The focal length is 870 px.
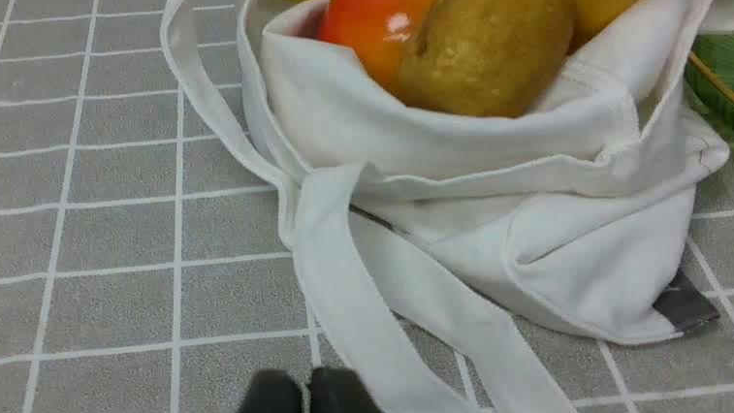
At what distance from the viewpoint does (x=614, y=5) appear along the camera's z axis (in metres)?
0.297

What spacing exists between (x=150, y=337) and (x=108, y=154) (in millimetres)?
105

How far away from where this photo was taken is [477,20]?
285 mm

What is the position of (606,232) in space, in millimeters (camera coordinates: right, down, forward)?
(75, 8, 285)

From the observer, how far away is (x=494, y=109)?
284mm

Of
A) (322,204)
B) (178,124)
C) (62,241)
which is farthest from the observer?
(178,124)

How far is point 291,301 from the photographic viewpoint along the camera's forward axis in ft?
0.981

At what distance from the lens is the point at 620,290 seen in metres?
0.284

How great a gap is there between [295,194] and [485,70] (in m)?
0.078

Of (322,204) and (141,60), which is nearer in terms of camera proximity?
(322,204)

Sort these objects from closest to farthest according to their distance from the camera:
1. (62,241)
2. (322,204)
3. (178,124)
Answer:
1. (322,204)
2. (62,241)
3. (178,124)

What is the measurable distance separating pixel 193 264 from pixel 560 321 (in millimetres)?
128

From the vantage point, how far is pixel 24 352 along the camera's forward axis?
280mm

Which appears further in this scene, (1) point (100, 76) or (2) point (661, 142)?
(1) point (100, 76)

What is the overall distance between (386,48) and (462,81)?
3.5cm

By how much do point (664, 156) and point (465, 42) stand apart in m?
0.074

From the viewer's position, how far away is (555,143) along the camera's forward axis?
10.94 inches

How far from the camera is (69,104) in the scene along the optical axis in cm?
38.6

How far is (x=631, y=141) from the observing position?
27.8 centimetres

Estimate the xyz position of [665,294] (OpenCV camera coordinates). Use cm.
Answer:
(9.6, 2.9, 29.5)

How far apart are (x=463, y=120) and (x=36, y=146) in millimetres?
191

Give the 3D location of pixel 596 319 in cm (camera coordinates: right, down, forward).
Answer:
(7.1, 3.5, 27.9)

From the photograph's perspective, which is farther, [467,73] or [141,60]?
[141,60]
